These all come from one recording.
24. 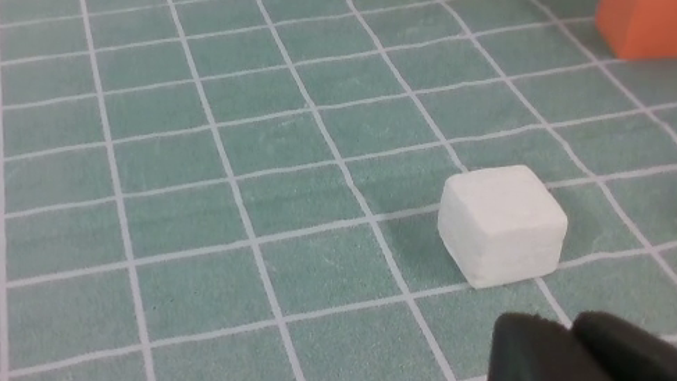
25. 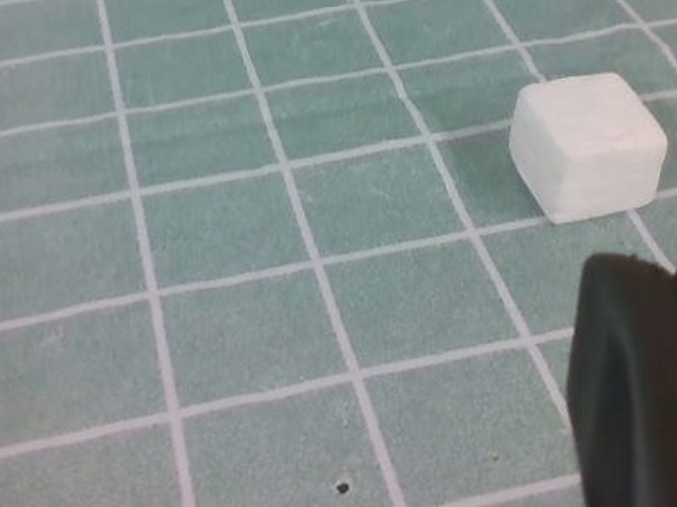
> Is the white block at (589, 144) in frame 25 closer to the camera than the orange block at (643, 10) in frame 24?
Yep
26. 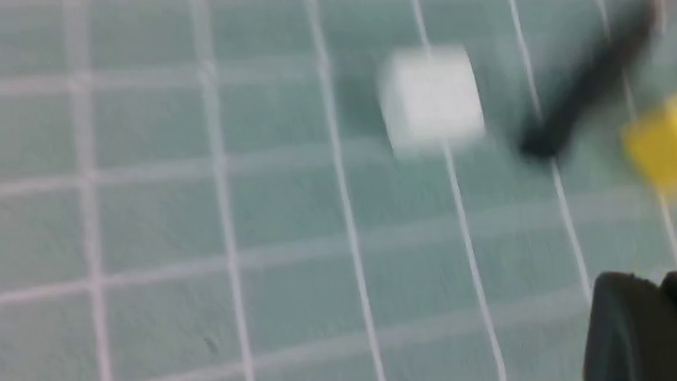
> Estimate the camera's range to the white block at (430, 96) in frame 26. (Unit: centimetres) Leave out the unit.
31.0
